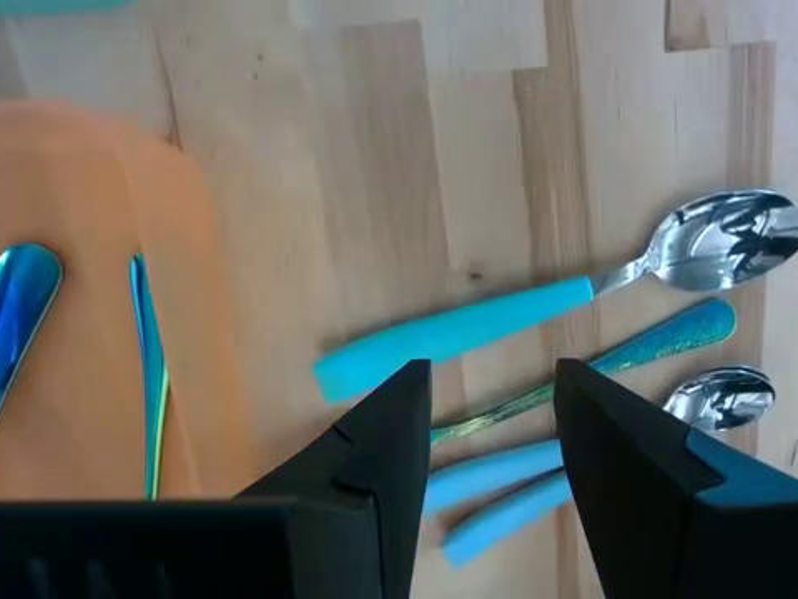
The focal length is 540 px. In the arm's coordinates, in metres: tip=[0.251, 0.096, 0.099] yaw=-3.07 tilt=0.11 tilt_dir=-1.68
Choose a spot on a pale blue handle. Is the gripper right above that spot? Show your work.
Pale blue handle: at (436, 338)
Going straight down, the gripper lands at: (478, 278)
Offset right in the image ≈ -0.016 m
Offset up in the image ≈ -0.022 m
Image right, in the arm's axes = (cos(yaw), sin(yaw)) = (cos(-3.07), sin(-3.07)) = (-0.997, -0.072)
Image up, in the arm's axes = (-sin(yaw), cos(yaw)) = (0.072, -0.997)
Move = offset right × image right + offset up × image up = -0.016 × (-0.997, -0.072) + (-0.022) × (0.072, -0.997) = (0.014, 0.023) m
New position = tip + move = (0.251, 0.096) + (0.014, 0.023) = (0.265, 0.119) m
Distance to move = √(0.014² + 0.023²) = 0.027 m
Lined up (within 0.02 m)? 0.027 ≥ 0.02, so no
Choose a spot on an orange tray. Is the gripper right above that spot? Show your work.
Orange tray: at (45, 175)
Going straight down, the gripper lands at: (478, 278)
Offset right in the image ≈ -0.151 m
Offset up in the image ≈ 0.039 m
Image right, in the arm's axes = (cos(yaw), sin(yaw)) = (cos(-3.07), sin(-3.07)) = (-0.997, -0.072)
Image up, in the arm's axes = (-sin(yaw), cos(yaw)) = (0.072, -0.997)
Move = offset right × image right + offset up × image up = -0.151 × (-0.997, -0.072) + 0.039 × (0.072, -0.997) = (0.153, -0.028) m
New position = tip + move = (0.251, 0.096) + (0.153, -0.028) = (0.404, 0.068) m
Distance to move = √(0.153² + (-0.028)²) = 0.156 m
Lined up (within 0.02 m)? 0.156 ≥ 0.02, so no
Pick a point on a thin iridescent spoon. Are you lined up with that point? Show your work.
Thin iridescent spoon: at (155, 375)
Going straight down, the gripper lands at: (478, 278)
Offset right in the image ≈ -0.124 m
Offset up in the image ≈ -0.036 m
Image right, in the arm's axes = (cos(yaw), sin(yaw)) = (cos(-3.07), sin(-3.07)) = (-0.997, -0.072)
Image up, in the arm's axes = (-sin(yaw), cos(yaw)) = (0.072, -0.997)
Move = offset right × image right + offset up × image up = -0.124 × (-0.997, -0.072) + (-0.036) × (0.072, -0.997) = (0.121, 0.045) m
New position = tip + move = (0.251, 0.096) + (0.121, 0.045) = (0.372, 0.141) m
Distance to move = √(0.121² + 0.045²) = 0.129 m
Lined up (within 0.02 m)? 0.129 ≥ 0.02, so no
